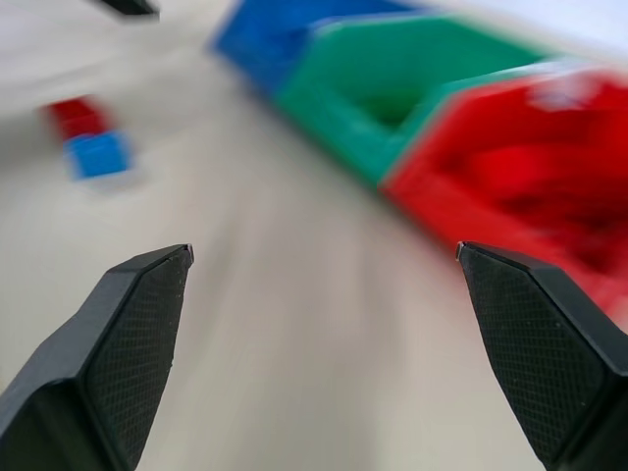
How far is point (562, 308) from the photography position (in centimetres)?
6.5

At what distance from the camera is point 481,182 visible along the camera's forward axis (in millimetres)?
199

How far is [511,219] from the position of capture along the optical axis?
192mm

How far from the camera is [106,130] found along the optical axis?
269 mm

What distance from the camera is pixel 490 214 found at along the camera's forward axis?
0.197m

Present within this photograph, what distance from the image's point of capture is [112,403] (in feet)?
0.198

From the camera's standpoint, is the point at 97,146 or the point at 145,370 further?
the point at 97,146

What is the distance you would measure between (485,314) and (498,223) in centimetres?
12.1

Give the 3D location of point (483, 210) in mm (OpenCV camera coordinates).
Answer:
(90, -12, 199)

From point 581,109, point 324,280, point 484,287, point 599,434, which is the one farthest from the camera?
point 581,109

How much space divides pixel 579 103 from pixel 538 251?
14.8cm

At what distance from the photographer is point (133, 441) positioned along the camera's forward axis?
0.219 feet

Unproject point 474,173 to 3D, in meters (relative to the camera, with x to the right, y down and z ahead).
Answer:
(0.086, -0.032, 0.201)

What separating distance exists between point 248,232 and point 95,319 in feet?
0.538

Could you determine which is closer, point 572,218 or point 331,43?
point 572,218

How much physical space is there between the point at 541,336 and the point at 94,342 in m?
0.074

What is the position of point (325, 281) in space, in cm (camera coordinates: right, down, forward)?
(0.9, 2.5, 20.4)

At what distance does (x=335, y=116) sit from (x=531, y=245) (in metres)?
0.141

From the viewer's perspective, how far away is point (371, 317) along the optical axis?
0.189 m

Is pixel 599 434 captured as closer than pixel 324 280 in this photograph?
Yes

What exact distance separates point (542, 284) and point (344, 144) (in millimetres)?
189

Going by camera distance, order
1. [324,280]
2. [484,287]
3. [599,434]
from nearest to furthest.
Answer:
[599,434]
[484,287]
[324,280]

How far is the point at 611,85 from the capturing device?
255 mm
